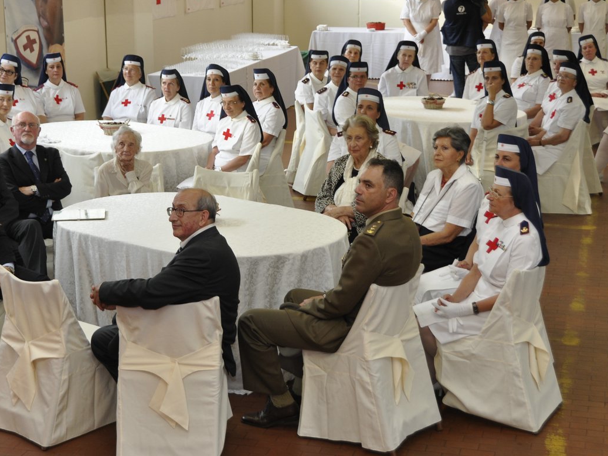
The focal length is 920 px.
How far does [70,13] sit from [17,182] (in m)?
4.90

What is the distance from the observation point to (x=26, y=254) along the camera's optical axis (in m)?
5.08

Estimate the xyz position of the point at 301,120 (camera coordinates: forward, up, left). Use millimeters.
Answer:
(8456, 985, 28)

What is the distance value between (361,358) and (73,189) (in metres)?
3.47

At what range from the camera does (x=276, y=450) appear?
391 centimetres

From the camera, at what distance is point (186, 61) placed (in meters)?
11.3

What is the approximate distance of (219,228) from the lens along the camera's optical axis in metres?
4.70

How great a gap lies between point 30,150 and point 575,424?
349 centimetres

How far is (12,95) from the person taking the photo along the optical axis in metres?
6.63

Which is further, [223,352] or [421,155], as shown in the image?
[421,155]

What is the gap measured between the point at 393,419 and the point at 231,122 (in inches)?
136

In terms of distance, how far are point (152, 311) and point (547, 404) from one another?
1.89 metres

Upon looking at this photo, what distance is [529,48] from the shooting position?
8.62m

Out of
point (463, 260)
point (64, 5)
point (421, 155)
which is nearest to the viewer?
point (463, 260)

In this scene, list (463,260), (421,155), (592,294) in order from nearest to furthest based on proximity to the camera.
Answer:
1. (463,260)
2. (592,294)
3. (421,155)

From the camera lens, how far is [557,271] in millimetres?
6302

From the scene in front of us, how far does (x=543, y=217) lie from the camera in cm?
766

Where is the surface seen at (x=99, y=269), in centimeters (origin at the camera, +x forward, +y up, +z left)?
(465, -21, 104)

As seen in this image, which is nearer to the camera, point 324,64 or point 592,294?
point 592,294

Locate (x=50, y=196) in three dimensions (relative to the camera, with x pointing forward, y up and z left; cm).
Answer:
(557, 19, 155)

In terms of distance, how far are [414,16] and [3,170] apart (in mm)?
7920

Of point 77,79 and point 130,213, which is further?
point 77,79

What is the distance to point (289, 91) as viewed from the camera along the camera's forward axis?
41.5 feet
